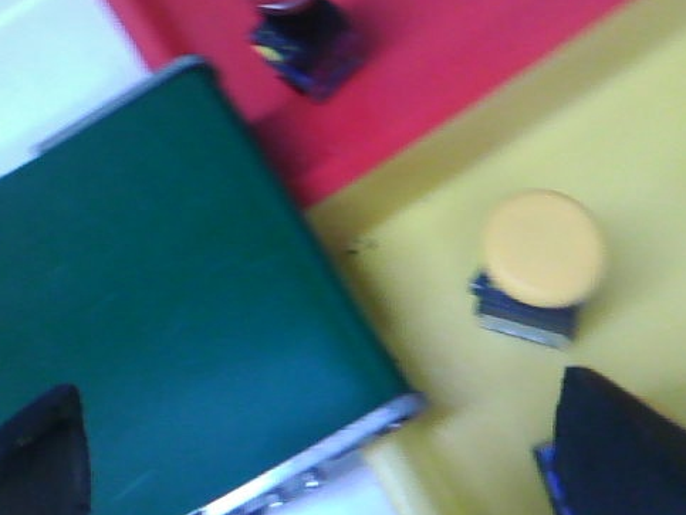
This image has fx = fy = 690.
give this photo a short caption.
a blurry close-up of a dark green panel beside red and yellow surfaces with small capped parts on them.
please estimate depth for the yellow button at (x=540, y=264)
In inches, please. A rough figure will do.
8
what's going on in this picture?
it's a blurry view from above of a dark green flat thing with a metallic edge, next to a red area and a yellow area that each have a small dark square part on them, with dark gripper tips at the bottom corners.
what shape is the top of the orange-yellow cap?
round, like a disc
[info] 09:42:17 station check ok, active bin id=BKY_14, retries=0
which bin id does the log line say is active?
the active bin id is BKY_14.
